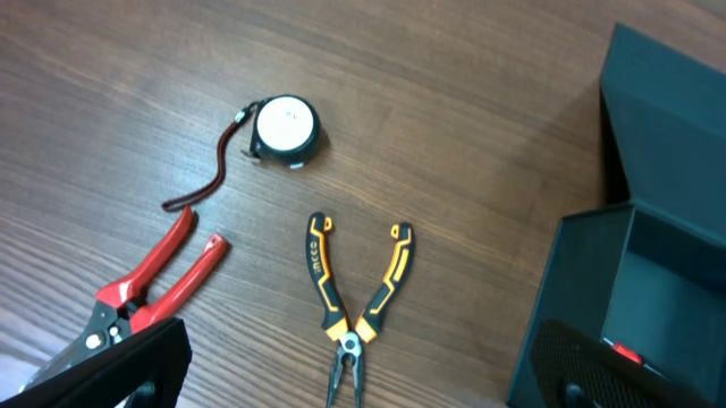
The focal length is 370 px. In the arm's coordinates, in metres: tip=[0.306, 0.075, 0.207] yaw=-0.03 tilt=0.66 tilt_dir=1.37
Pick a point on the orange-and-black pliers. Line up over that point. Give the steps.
Orange-and-black pliers: pixel (336, 323)
Where the gripper would land: (329, 295)
Gap right in the picture ~ 0.006 m
Gap up in the picture ~ -0.022 m
Picture right, in the arm's axes = (cos(yaw), sin(yaw)) = (cos(-0.03), sin(-0.03)) = (1.000, -0.030)
Picture up, in the arm's axes = (-sin(yaw), cos(yaw)) = (0.030, 1.000)
Move = gap right * picture right + gap up * picture up = 0.006 * (1.000, -0.030) + (-0.022) * (0.030, 1.000) = (0.005, -0.022) m
Goal = tip + move = (0.306, 0.075) + (0.005, -0.022) = (0.311, 0.053) m
Length of the move = sqrt(0.005**2 + (-0.022)**2) = 0.023 m
Lined up before the move (within 0.02 m)? 0.023 >= 0.02, so no
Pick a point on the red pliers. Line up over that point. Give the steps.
Red pliers: pixel (121, 316)
Where the gripper would land: (329, 295)
Gap right in the picture ~ -0.157 m
Gap up in the picture ~ -0.018 m
Picture right, in the arm's axes = (cos(yaw), sin(yaw)) = (cos(-0.03), sin(-0.03)) = (1.000, -0.030)
Picture up, in the arm's axes = (-sin(yaw), cos(yaw)) = (0.030, 1.000)
Move = gap right * picture right + gap up * picture up = -0.157 * (1.000, -0.030) + (-0.018) * (0.030, 1.000) = (-0.158, -0.013) m
Goal = tip + move = (0.306, 0.075) + (-0.158, -0.013) = (0.148, 0.062) m
Length of the move = sqrt((-0.158)**2 + (-0.013)**2) = 0.159 m
Lined up before the move (within 0.02 m)? 0.159 >= 0.02, so no
